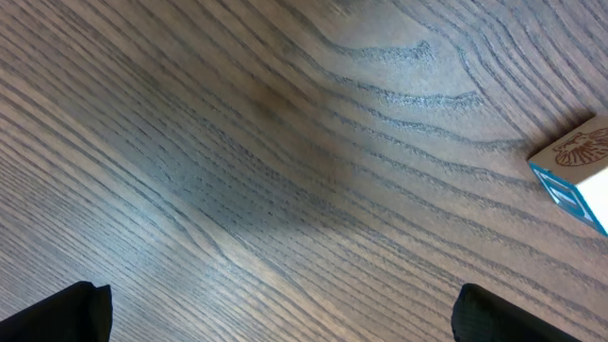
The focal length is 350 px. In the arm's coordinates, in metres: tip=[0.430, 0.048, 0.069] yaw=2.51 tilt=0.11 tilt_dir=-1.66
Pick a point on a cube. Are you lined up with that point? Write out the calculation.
Cube: pixel (569, 165)
Going straight down, the gripper lands at: (274, 196)
Gap right in the image ≈ 0.112 m
Gap up in the image ≈ 0.026 m
Image right, in the arm's axes = (cos(yaw), sin(yaw)) = (cos(2.51), sin(2.51)) = (-0.807, 0.590)
Image up, in the arm's axes = (-sin(yaw), cos(yaw)) = (-0.590, -0.807)
Move = gap right × image right + gap up × image up = 0.112 × (-0.807, 0.590) + 0.026 × (-0.590, -0.807) = (-0.106, 0.045) m
Goal = tip + move = (0.430, 0.048) + (-0.106, 0.045) = (0.324, 0.093) m
Distance to move = √((-0.106)² + 0.045²) = 0.115 m
Lined up (within 0.02 m)? 0.115 ≥ 0.02, so no
